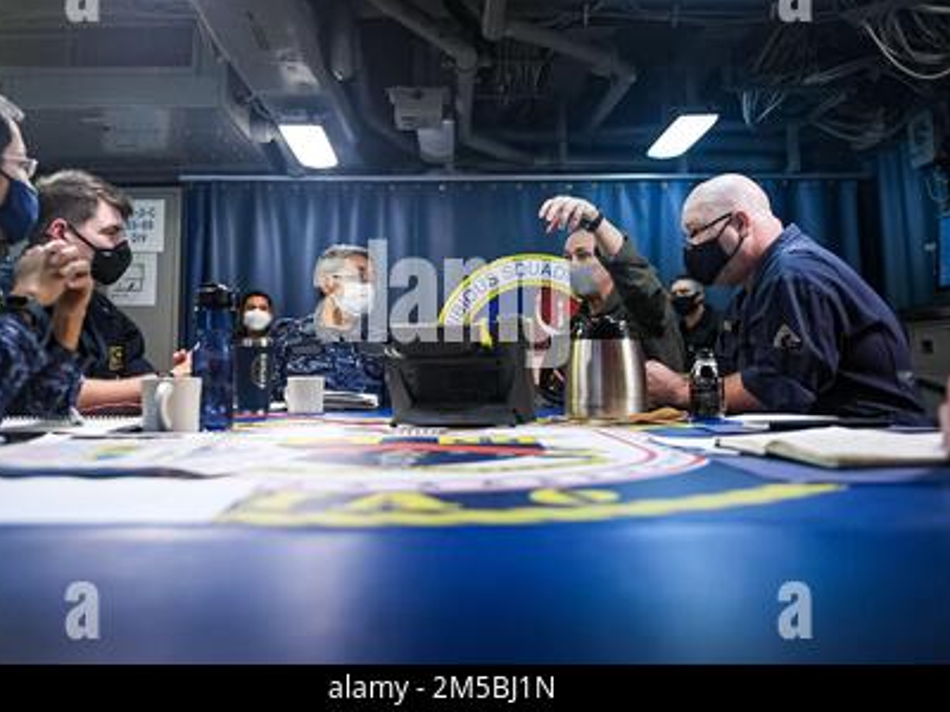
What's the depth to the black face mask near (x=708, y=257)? 215.4 cm
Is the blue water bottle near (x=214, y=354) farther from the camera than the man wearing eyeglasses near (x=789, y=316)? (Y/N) N
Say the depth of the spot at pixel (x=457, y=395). 165.5 cm
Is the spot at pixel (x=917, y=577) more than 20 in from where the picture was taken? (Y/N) Y
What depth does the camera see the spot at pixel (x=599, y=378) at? 169.0 cm
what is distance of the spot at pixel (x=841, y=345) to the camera 189.7 cm
